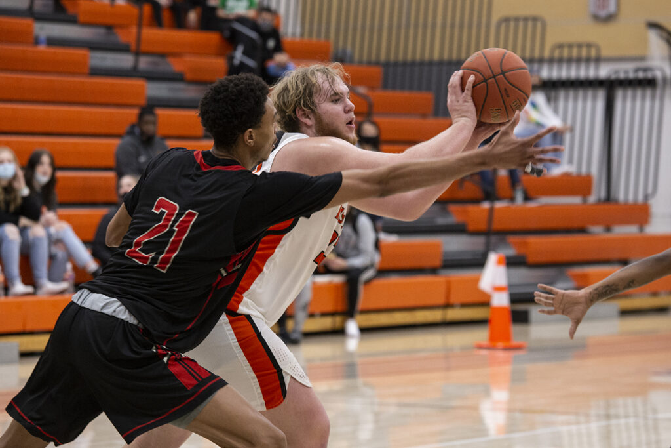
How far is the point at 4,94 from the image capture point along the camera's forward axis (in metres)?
18.0

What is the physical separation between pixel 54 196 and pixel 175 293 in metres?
9.94

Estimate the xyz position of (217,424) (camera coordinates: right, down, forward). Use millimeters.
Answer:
(-323, 548, 4876)

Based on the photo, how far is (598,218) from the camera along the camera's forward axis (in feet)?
72.4

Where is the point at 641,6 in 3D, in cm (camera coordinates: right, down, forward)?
(426, -301, 2470)

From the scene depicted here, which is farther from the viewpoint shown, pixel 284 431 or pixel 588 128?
pixel 588 128

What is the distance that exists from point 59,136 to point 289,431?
1273cm

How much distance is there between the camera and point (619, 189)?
2462 cm

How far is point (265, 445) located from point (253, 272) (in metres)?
1.06

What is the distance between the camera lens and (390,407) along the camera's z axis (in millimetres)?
10658

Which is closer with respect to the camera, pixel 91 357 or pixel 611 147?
pixel 91 357

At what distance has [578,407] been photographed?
10731 millimetres

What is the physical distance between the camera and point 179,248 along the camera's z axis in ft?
16.5

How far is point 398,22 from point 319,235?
69.0 feet

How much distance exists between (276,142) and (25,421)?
1.54m

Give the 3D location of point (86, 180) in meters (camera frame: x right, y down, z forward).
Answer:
(-2.33, -0.41, 16.67)

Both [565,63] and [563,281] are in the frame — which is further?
[565,63]

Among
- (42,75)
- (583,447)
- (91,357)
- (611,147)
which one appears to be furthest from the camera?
(611,147)

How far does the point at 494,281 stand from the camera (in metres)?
16.4

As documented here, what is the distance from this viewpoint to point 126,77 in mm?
20227

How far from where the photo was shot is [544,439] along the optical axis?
9.07m

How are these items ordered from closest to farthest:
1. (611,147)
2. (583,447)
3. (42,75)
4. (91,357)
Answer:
1. (91,357)
2. (583,447)
3. (42,75)
4. (611,147)

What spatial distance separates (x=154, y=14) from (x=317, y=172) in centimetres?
1690
